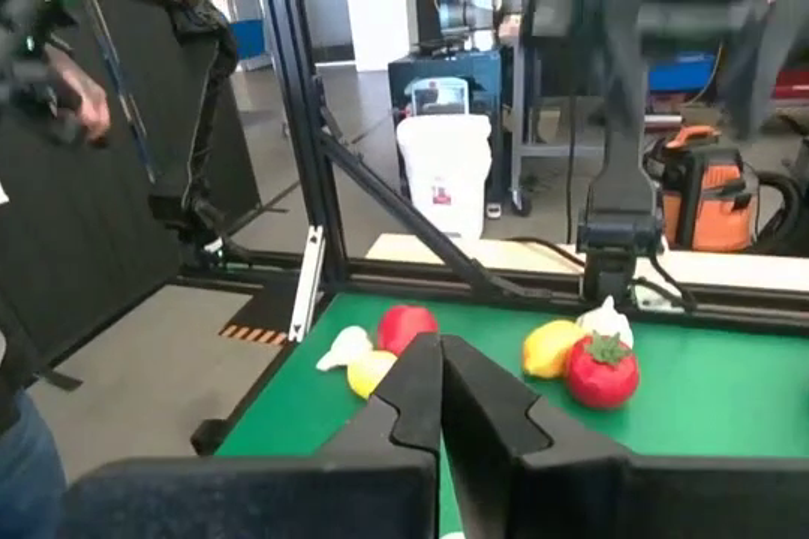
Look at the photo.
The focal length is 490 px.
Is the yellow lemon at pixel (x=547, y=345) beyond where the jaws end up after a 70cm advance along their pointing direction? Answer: No
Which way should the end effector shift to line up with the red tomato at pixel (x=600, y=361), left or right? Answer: Right
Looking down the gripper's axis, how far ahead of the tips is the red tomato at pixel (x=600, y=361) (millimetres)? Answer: 298mm
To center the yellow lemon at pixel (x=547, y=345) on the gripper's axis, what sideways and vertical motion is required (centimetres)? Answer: 14.4cm right, 18.8cm down
